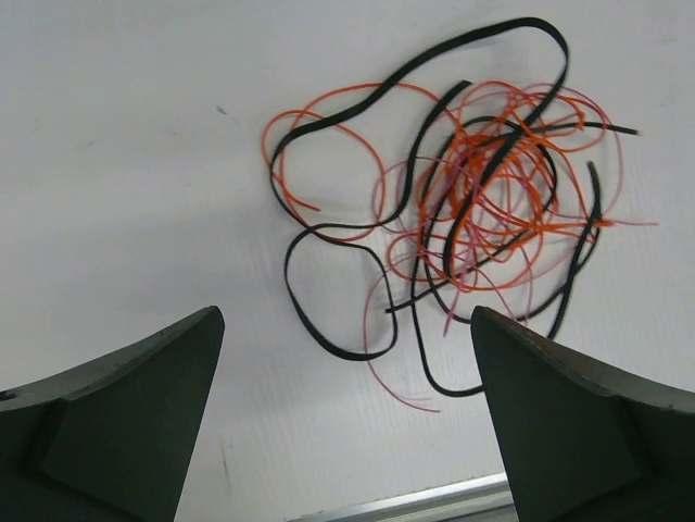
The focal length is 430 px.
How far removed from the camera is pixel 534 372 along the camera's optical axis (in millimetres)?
100

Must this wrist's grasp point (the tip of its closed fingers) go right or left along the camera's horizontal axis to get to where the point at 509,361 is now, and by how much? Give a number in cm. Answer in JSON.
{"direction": "right", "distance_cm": 4.5}

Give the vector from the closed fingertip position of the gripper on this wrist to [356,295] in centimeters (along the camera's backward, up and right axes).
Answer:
(-12.6, 0.0, 0.6)

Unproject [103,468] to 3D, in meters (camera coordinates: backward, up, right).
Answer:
(-0.080, -0.038, -0.047)

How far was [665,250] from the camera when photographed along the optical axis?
28.8 centimetres

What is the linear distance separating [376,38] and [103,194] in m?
0.197

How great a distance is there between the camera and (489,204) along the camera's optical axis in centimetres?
27.8

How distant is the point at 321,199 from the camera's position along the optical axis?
27.1 centimetres

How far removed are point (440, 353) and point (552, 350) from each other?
7.23 inches

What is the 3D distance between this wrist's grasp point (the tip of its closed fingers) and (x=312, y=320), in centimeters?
12.8

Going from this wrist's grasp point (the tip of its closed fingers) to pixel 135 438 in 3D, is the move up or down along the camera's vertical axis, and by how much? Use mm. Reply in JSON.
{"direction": "down", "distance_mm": 20}

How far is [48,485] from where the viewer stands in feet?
0.216

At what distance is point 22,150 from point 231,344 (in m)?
0.175

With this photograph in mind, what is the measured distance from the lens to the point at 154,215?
265mm

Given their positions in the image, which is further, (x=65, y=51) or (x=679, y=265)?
(x=679, y=265)

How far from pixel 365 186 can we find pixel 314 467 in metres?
0.186

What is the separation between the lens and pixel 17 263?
0.261 meters

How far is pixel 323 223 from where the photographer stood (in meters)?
0.264

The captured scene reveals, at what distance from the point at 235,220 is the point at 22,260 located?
13.4 cm

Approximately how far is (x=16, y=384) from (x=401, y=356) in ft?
0.800

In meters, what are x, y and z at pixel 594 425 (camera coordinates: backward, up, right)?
(-0.076, -0.028, 0.044)

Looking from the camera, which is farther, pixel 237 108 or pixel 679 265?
pixel 679 265

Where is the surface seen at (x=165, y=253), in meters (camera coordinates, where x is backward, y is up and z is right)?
(-0.266, 0.009, -0.116)

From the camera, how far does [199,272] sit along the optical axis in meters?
0.268
